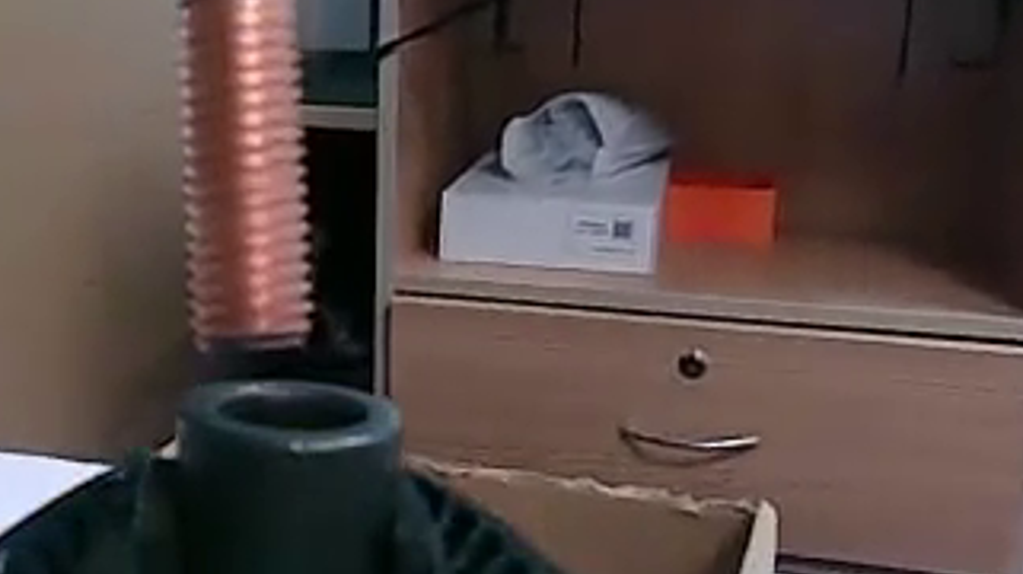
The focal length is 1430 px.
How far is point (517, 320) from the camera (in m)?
1.187
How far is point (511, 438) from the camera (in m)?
1.218
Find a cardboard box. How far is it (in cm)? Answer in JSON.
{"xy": [591, 221], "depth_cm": 121.9}
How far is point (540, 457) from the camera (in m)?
1.215
